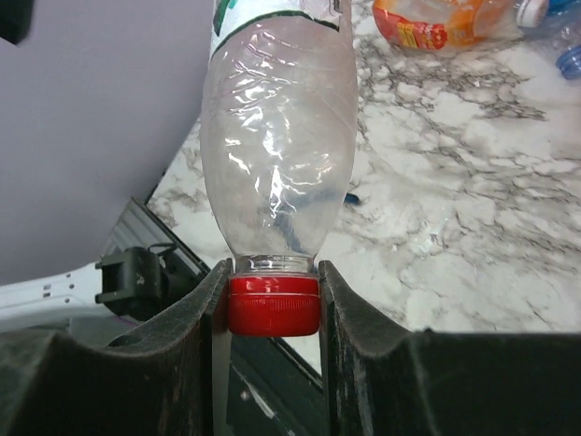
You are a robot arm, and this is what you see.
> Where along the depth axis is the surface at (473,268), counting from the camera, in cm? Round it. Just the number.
38
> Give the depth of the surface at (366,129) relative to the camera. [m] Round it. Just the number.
0.50
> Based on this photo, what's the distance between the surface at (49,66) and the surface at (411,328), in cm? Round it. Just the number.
65
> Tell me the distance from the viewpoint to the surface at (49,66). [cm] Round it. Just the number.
57
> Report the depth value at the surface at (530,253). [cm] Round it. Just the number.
36
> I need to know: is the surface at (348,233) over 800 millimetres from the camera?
No
